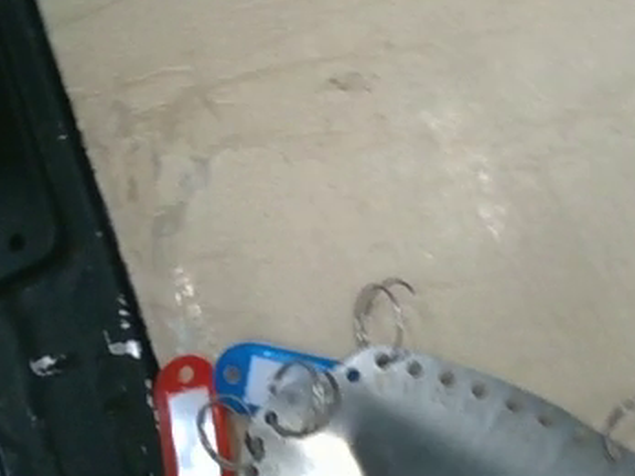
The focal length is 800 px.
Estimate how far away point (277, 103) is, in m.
0.261
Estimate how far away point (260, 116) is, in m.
0.262
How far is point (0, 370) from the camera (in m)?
0.274
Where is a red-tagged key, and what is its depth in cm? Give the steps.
Position in the image: (185, 381)
Edges: (160, 435), (224, 425)
Size in the image = √((224 - 160)² + (435 - 425)²) = 65 px
Physical size ≈ 2.1 cm
Distance from the camera = focal length × physical size / size in the image = 800 × 2.1 / 65 = 25.8 cm
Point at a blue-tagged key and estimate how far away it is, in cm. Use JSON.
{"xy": [249, 363], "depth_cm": 24.9}
